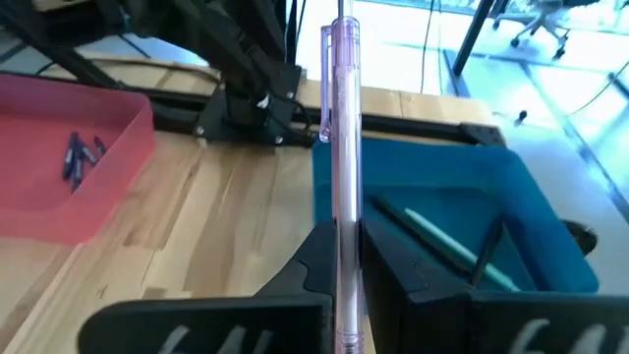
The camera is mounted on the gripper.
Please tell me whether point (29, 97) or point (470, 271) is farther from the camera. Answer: point (29, 97)
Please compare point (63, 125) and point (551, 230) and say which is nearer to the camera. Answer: point (551, 230)
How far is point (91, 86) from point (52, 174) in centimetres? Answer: 12.0
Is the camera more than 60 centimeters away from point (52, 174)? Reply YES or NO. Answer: NO
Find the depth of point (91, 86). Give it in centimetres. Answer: 40.3
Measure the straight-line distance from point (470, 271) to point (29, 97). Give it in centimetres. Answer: 58.5
